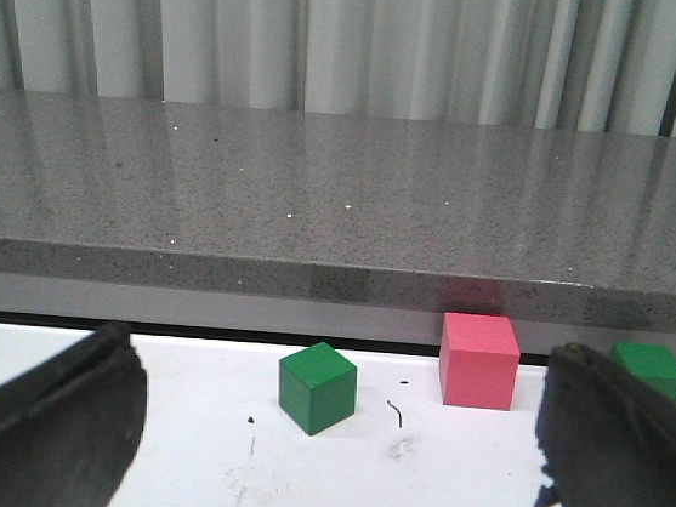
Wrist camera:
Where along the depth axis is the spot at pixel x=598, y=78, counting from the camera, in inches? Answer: That's 42.5 inches.
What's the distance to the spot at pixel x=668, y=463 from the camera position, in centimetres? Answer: About 7.2 centimetres.
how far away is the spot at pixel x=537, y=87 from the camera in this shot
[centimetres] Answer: I'd estimate 110.9 centimetres.
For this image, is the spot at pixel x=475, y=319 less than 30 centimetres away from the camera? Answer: no
